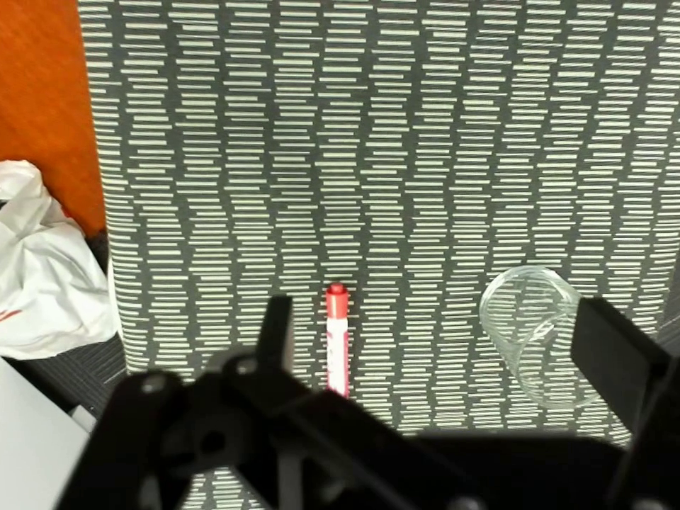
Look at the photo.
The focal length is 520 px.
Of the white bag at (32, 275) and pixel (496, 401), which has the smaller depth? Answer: Pixel (496, 401).
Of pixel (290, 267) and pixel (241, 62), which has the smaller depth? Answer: Pixel (241, 62).
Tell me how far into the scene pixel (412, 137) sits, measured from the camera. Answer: About 0.393 meters.
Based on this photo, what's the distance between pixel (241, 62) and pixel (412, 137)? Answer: About 0.135 meters.
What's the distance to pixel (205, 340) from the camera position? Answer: About 0.439 meters.
